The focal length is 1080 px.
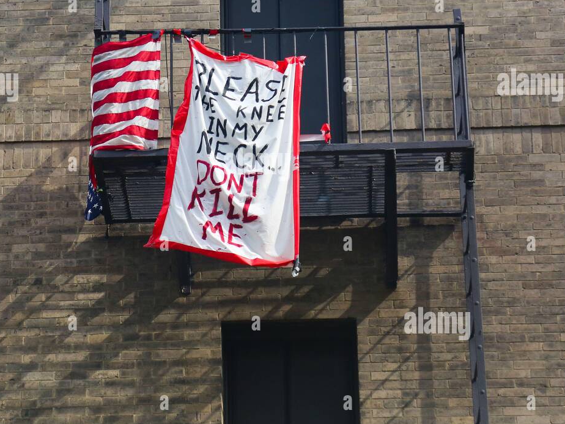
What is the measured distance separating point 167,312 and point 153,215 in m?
0.93

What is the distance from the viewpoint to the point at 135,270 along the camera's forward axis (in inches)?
401

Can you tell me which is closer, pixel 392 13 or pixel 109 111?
pixel 109 111

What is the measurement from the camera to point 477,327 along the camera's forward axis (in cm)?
936

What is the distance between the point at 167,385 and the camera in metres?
9.92

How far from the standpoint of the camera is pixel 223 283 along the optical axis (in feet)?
33.4

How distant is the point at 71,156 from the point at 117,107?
1499 millimetres

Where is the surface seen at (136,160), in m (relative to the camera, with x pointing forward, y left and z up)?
(9.12, 1.24, 0.44)

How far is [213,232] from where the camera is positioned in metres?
8.81

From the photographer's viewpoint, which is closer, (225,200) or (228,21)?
(225,200)

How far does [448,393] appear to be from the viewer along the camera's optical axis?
9.87m

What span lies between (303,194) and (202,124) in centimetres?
130

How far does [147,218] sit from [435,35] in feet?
11.2

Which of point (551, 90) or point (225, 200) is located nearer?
point (225, 200)

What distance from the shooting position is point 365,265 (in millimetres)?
10188

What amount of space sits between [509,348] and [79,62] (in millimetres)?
5006

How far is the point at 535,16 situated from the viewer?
35.3 feet

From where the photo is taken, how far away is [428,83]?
1061cm

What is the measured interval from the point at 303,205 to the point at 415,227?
1128 mm

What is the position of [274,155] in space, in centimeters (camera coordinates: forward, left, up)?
(896, 7, 47)

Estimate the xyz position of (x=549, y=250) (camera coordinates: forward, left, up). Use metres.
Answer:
(10.20, -2.51, -0.36)
